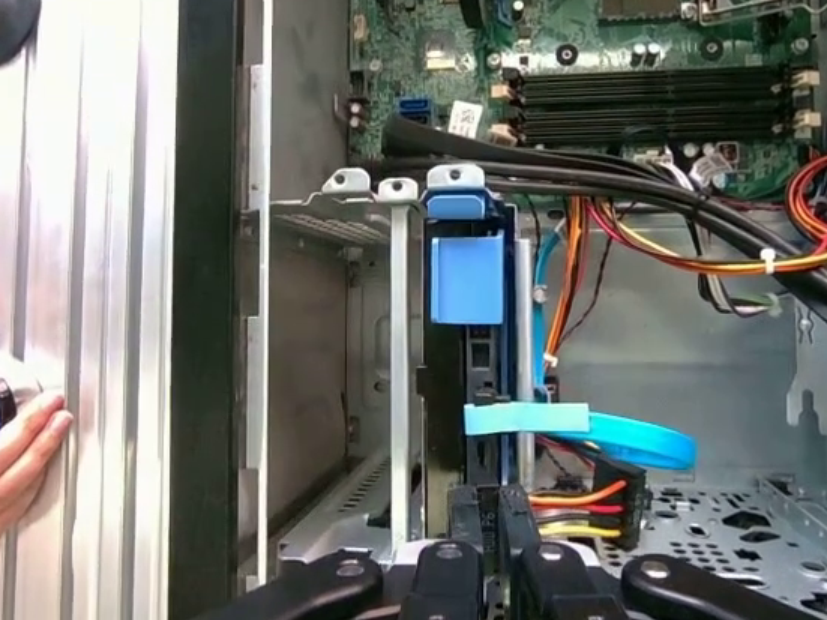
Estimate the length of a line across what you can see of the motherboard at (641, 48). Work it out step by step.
Actual span ≈ 24.6 cm
Edge pixels: (350, 41), (814, 53)
Apparent span = √((814 − 350)² + (53 − 41)²) = 464 px
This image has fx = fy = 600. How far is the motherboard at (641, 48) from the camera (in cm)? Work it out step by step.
Distance = focal length × actual span / apparent span = 600 × 24.6 / 464 = 31.8 cm
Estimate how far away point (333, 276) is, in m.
0.319
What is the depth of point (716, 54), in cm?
30.9
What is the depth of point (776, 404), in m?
0.314
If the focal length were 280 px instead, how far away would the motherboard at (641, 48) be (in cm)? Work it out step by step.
Distance = focal length × actual span / apparent span = 280 × 24.6 / 464 = 14.8 cm
